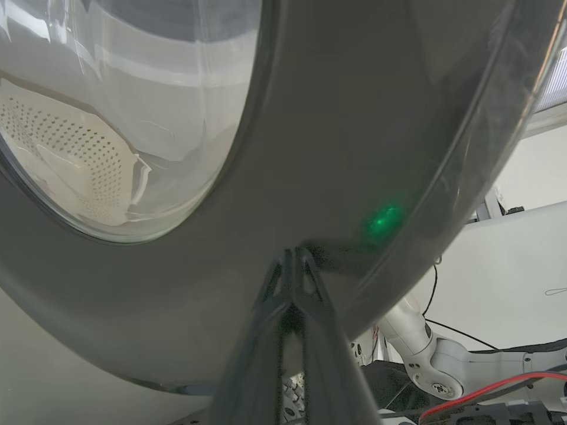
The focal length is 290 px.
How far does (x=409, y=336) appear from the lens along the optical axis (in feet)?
1.524

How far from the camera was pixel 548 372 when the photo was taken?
362 millimetres

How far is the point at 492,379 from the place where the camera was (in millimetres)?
405

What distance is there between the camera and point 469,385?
0.418 meters

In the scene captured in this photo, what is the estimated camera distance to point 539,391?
0.370 meters

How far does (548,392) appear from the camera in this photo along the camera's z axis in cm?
36.3

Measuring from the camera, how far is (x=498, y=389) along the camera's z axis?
392 millimetres

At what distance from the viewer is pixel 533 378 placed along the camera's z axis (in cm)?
37.3

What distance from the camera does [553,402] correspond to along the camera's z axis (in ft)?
1.170

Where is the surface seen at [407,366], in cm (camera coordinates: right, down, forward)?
(20.9, 26.0, 47.3)
